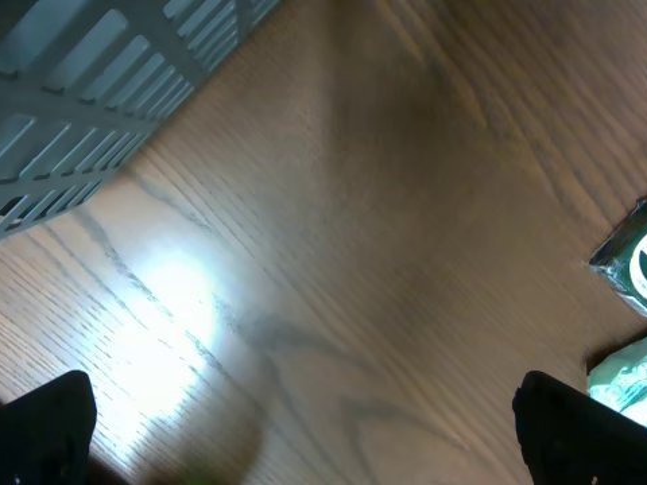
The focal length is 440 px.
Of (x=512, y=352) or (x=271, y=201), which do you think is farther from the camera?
(x=512, y=352)

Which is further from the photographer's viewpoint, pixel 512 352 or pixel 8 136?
pixel 512 352

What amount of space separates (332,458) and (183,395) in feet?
0.408

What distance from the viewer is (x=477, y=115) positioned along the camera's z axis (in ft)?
1.009

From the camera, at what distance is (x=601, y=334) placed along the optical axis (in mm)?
342

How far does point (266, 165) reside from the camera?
300mm

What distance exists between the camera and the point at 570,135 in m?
0.316

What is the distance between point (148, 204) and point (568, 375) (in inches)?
13.32

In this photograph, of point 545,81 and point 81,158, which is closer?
point 81,158

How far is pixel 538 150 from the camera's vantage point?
315 mm

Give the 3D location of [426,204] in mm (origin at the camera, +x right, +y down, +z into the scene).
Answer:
(72, -27, 314)

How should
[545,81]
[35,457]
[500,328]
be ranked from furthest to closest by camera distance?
[500,328], [545,81], [35,457]

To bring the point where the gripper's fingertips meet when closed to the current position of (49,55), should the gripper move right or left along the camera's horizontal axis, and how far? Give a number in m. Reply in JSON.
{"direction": "left", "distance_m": 0.062}

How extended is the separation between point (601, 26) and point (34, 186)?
1.177 feet

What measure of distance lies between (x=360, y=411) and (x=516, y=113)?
0.244m

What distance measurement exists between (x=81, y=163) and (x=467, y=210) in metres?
0.246

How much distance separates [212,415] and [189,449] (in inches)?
1.30

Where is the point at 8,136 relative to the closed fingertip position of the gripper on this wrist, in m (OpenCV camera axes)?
(-0.086, -0.065, 0.028)

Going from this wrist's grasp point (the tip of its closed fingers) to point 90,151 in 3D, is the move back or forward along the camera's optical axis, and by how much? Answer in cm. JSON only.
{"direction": "forward", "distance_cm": 10.1}

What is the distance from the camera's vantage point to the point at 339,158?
0.996 ft

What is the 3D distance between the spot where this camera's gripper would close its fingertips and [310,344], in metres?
0.231

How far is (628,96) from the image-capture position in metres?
0.316

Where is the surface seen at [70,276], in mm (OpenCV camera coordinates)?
(-178, 24, 298)

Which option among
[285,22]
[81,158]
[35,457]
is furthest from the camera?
[285,22]

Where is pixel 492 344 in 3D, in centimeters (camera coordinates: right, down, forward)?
(12.7, 7.7, 33.5)

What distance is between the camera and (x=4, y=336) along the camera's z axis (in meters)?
0.300

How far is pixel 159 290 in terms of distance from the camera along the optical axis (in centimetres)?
30.5
